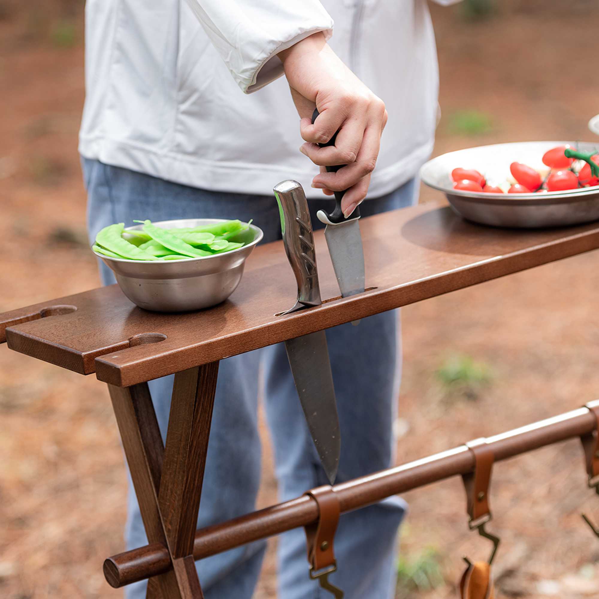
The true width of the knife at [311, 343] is 39 mm.
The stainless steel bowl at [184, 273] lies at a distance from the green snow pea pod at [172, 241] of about 39 mm.
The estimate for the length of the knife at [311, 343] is 302 mm.
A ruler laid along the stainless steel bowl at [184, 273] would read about 143 mm.
